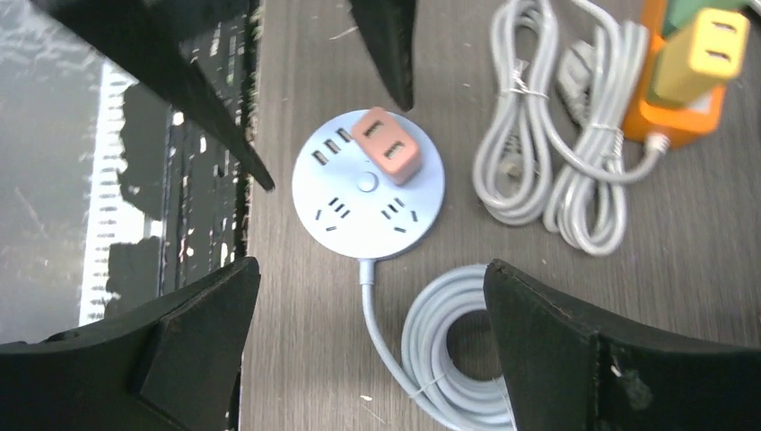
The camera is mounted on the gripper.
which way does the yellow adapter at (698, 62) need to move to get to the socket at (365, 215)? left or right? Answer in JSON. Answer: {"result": "left"}
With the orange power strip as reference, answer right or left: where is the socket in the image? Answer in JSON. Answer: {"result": "left"}
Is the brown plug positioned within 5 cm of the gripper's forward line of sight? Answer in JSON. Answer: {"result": true}
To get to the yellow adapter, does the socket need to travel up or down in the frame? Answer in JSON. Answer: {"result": "up"}
